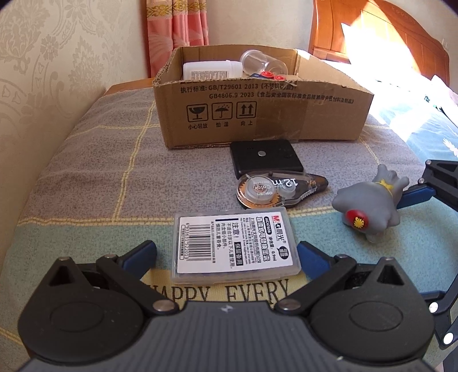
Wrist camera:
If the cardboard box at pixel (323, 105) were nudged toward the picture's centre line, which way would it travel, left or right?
Left.
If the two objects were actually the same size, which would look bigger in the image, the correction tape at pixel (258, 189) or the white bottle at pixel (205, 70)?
The correction tape.
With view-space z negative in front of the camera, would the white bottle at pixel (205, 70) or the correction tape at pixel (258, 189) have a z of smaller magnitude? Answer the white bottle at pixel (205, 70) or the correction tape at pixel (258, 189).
The correction tape.
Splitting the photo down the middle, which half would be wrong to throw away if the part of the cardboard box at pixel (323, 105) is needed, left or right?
Right.
